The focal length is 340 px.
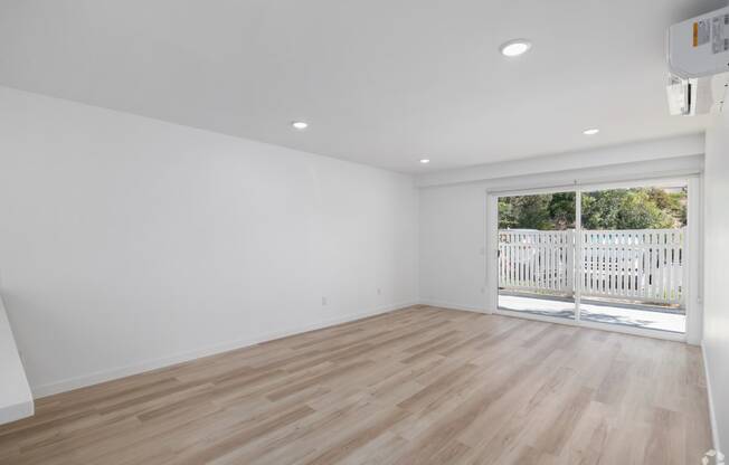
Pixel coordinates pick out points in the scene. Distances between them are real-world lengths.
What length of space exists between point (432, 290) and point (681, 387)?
3801 millimetres

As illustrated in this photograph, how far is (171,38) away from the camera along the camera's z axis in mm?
1977

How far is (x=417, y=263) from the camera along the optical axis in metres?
6.63

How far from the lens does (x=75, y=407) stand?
2.57 m

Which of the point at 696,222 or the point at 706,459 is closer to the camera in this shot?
the point at 706,459

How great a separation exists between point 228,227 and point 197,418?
81.2 inches

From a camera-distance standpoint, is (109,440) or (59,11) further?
(109,440)

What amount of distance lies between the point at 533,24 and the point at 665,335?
14.6 feet

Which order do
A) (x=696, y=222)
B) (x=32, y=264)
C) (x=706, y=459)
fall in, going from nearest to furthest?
(x=706, y=459)
(x=32, y=264)
(x=696, y=222)

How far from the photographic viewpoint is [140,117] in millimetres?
3268

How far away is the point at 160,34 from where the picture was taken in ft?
6.34

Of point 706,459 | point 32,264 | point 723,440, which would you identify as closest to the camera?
point 723,440

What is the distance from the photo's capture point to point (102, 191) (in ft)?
9.98

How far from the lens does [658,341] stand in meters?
4.18

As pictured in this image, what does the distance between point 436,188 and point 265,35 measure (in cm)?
479

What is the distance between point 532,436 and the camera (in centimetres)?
216

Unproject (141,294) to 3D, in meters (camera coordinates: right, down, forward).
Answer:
(-2.13, 0.59, 3.25)

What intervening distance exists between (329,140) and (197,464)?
3330 mm

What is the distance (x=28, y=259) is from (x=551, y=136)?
5.17m

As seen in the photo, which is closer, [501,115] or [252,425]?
[252,425]

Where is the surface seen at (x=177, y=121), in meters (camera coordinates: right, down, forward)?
(-1.89, -1.12, 3.43)

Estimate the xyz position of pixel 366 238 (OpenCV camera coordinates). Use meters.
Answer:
(0.03, 0.10, 5.61)

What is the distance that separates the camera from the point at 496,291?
18.7 ft
